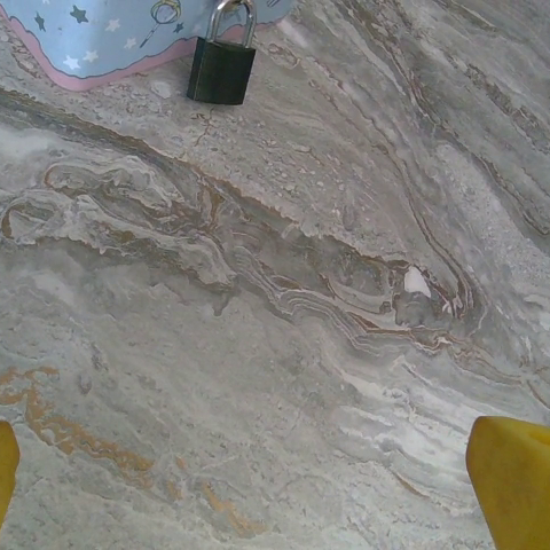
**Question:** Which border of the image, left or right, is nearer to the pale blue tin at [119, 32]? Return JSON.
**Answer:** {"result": "left"}

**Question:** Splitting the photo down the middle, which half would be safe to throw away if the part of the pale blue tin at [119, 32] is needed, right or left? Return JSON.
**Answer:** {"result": "right"}

